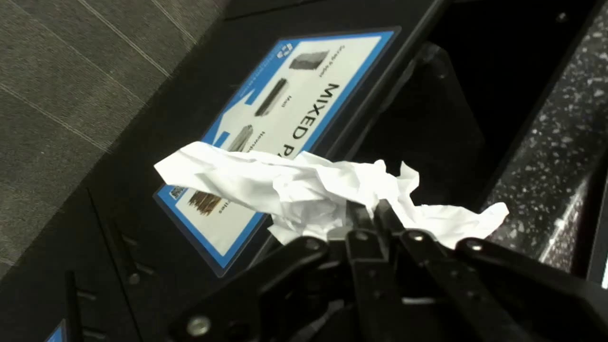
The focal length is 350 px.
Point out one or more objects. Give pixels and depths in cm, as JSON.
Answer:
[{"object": "crumpled white paper", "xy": [308, 185], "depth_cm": 17.7}]

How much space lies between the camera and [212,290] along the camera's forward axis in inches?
11.63

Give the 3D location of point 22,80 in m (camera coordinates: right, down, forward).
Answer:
(-0.546, -0.178, 0.672)

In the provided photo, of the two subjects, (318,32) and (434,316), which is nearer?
(434,316)

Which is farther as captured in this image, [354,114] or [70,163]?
[70,163]

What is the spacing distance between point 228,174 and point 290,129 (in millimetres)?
187

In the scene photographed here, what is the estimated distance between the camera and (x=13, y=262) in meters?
0.736

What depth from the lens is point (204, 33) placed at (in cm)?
84.1

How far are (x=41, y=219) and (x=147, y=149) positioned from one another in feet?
1.139

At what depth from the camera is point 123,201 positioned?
1.734 feet

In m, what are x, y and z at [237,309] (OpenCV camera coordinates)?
(-0.018, 0.035, 0.090)

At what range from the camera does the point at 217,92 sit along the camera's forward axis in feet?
1.802

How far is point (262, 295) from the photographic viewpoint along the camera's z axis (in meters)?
0.095

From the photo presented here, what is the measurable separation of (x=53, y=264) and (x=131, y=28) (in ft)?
1.637

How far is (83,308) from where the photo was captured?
1.358 feet

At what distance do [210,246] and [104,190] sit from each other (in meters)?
0.395

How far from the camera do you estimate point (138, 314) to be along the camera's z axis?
1.121 ft

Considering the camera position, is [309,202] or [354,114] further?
[354,114]
